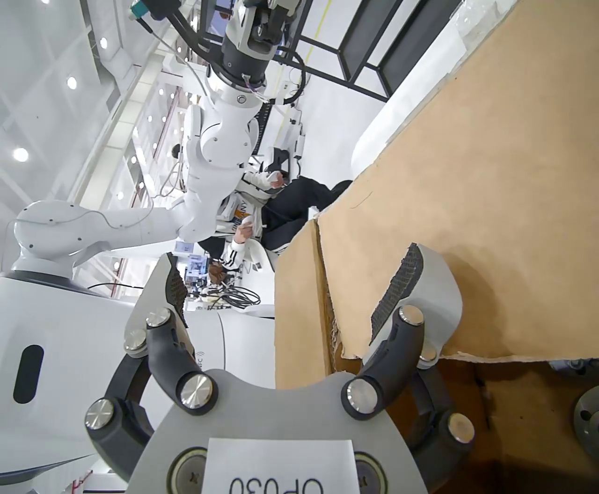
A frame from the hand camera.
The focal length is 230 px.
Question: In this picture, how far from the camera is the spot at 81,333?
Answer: Depth: 0.320 m.

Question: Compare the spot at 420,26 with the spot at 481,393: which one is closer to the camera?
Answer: The spot at 481,393 sits closer.

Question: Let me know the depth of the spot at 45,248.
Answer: I'd say 0.374 m.

